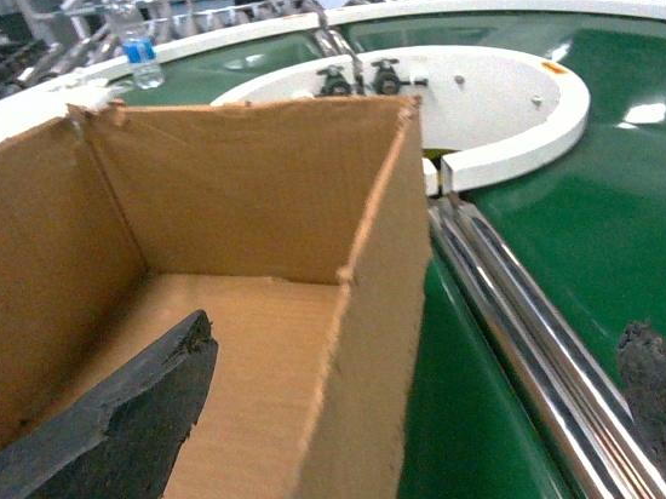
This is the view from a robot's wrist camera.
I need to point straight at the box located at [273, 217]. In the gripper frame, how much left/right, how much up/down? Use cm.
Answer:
10.3 left, then 15.2 down
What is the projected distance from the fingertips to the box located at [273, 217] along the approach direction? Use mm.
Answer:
307
